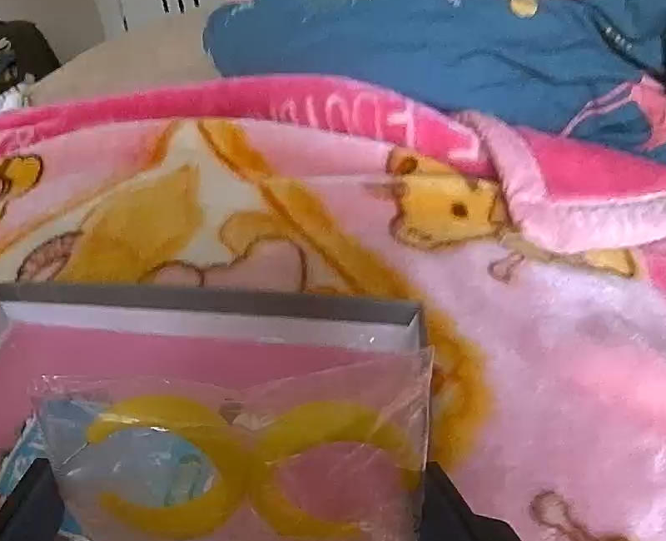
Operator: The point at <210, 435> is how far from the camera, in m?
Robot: 0.088 m.
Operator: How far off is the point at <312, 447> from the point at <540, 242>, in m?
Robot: 0.322 m.
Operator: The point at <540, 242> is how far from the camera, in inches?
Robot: 14.4 in.
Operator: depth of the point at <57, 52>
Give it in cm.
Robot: 246.4 cm.
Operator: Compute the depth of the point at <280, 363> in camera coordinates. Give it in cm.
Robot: 29.6 cm.
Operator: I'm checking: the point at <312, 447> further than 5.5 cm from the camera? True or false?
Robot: True.
